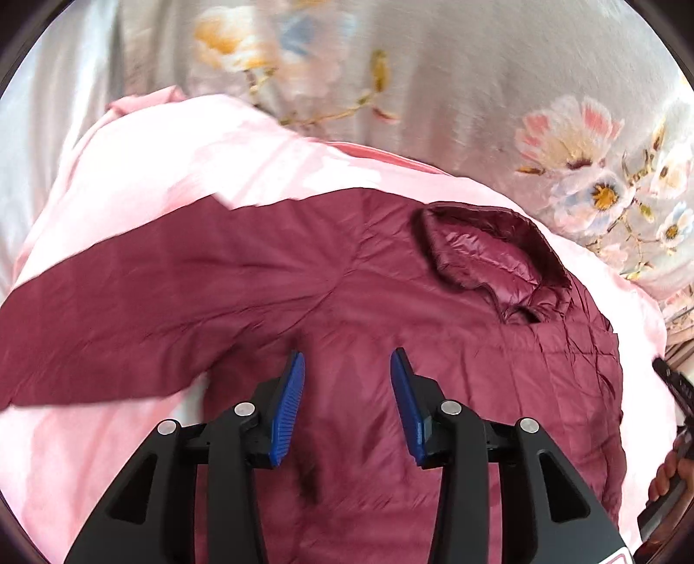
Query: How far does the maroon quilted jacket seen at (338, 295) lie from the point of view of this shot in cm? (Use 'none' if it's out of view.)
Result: Approximately 23.1cm.
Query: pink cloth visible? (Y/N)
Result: Y
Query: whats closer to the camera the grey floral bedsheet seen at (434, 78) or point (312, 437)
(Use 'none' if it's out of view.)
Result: The nearer one is point (312, 437).
